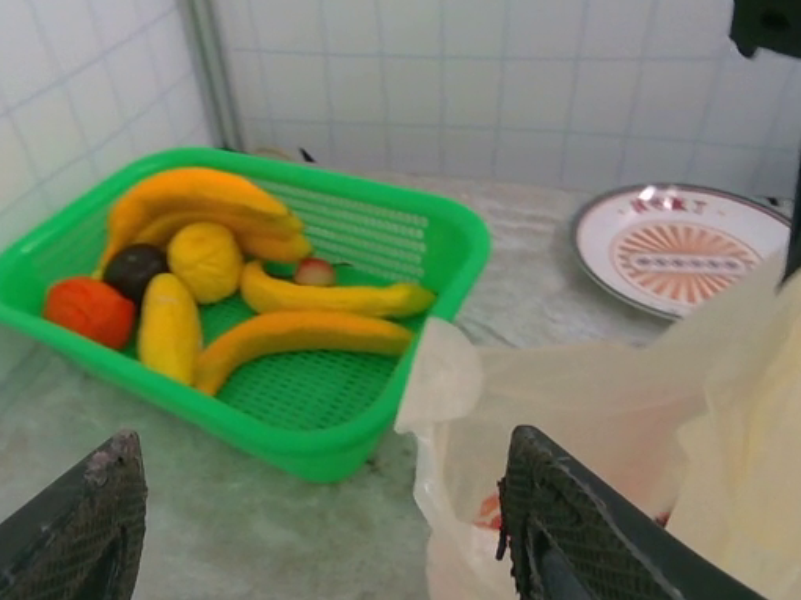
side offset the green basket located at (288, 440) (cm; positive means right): -2
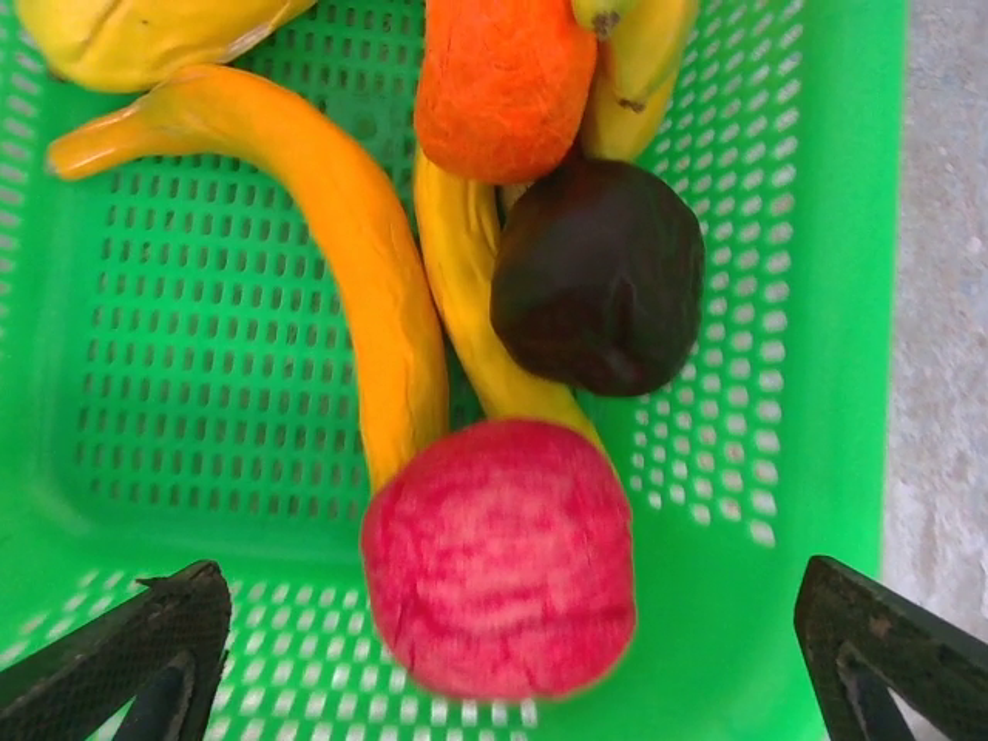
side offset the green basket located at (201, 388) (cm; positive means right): -11
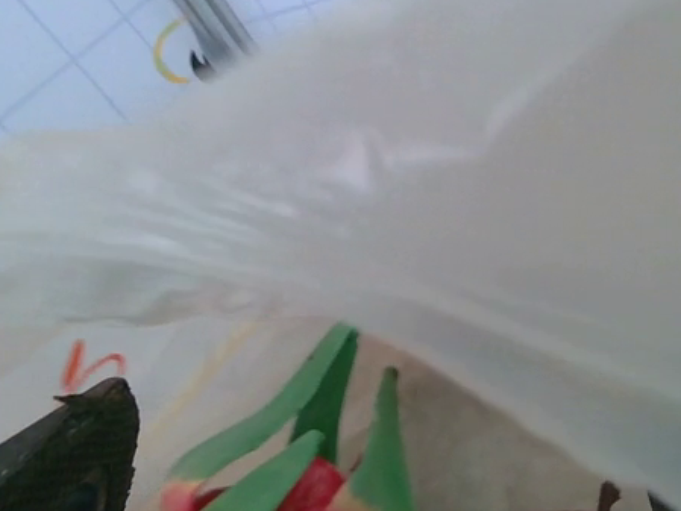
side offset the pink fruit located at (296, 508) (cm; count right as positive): -2
